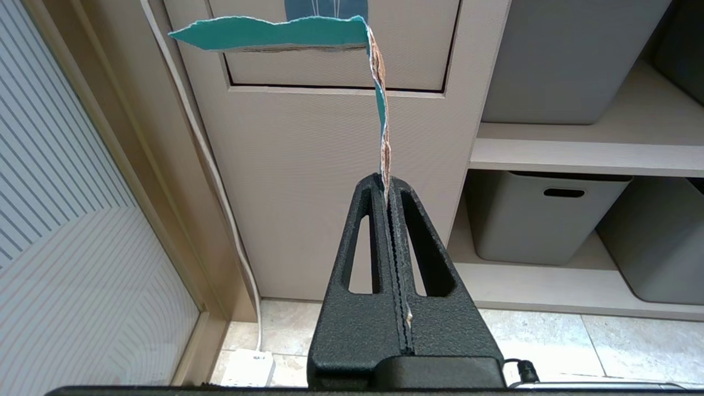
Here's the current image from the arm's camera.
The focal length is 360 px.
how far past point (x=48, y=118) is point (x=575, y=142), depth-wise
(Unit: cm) 22 centimetres.
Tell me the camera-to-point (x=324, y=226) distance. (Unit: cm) 68 centimetres.
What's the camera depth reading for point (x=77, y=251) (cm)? 44 centimetres.
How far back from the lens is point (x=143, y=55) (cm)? 44 centimetres.
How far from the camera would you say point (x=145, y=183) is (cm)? 53 centimetres.
